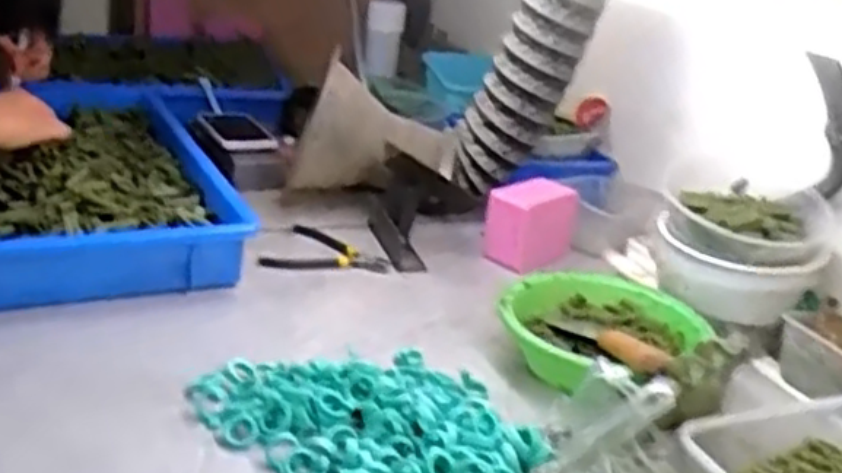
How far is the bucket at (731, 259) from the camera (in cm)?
98.7
